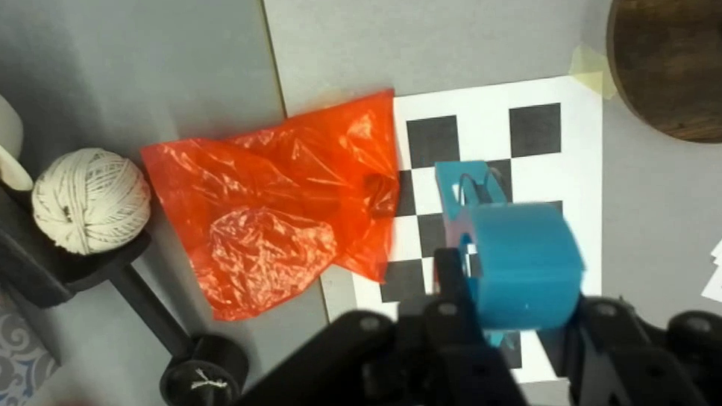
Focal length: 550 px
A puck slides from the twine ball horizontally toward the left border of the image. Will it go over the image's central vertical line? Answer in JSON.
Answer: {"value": "no"}
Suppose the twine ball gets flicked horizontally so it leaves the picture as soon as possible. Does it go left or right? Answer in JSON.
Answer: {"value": "left"}
